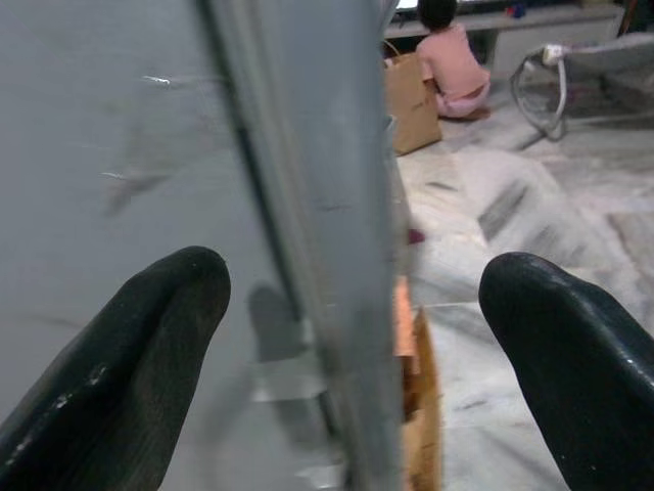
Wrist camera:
Compare the depth of the point at (x=615, y=328) and the point at (x=614, y=266); which is closer to the camera?
The point at (x=615, y=328) is closer to the camera.
Less than 200mm from the camera: is that where the point at (x=252, y=100) is?
Yes
Next, the distance between the point at (x=615, y=328) and the point at (x=489, y=323). Measure in mm.
It comes to 36mm.
What is the distance between the camera and the point at (x=242, y=246) (mm)?
That's 139mm.
Is the point at (x=188, y=300) out past 120mm from the camera?
No
